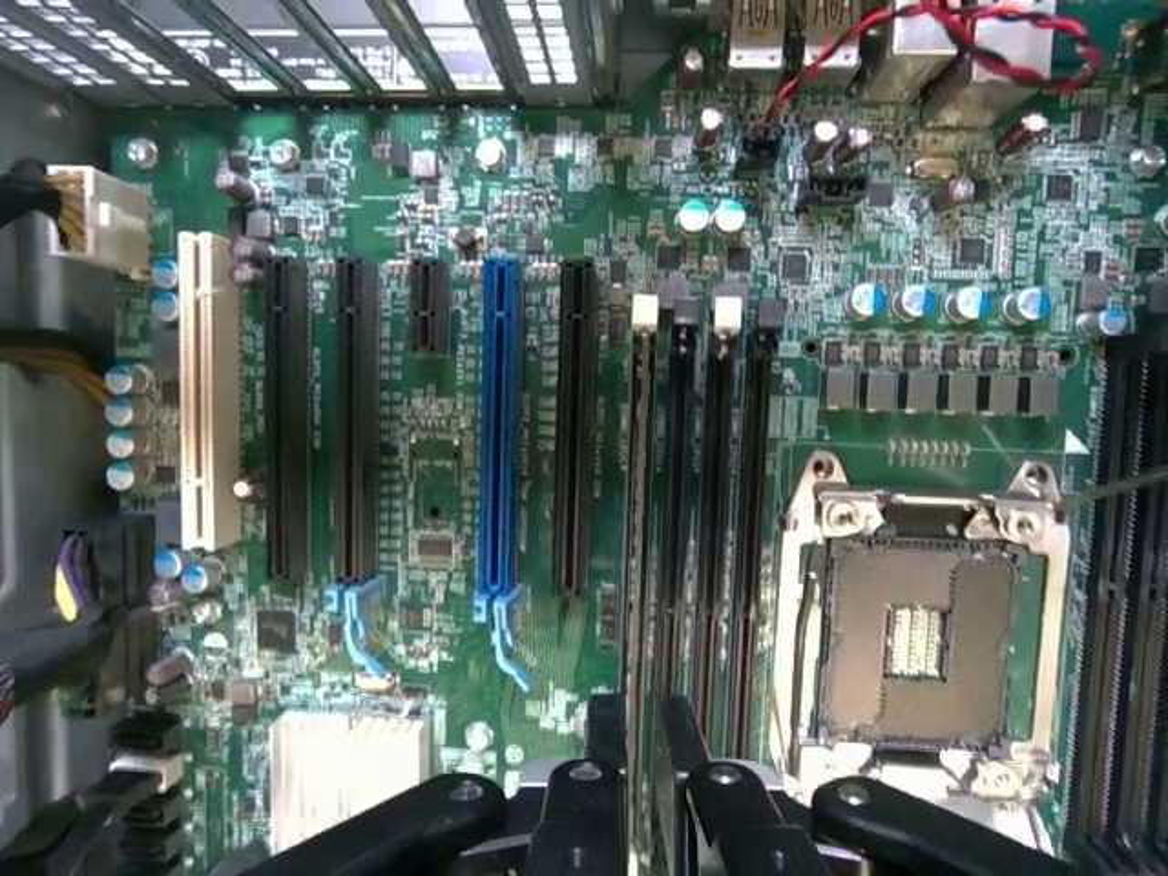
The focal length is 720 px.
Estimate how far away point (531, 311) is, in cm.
20.0
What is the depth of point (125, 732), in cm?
21.1
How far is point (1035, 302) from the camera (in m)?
0.181
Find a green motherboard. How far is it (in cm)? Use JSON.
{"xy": [898, 402], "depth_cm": 19.0}
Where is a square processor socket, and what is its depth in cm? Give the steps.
Pixel: (918, 610)
Endpoints: (911, 747), (924, 541)
Size in the image = √((924 − 911)² + (747 − 541)²) = 206 px
Physical size ≈ 5.8 cm
Distance from the camera = focal length × physical size / size in the image = 720 × 5.8 / 206 = 20.3 cm
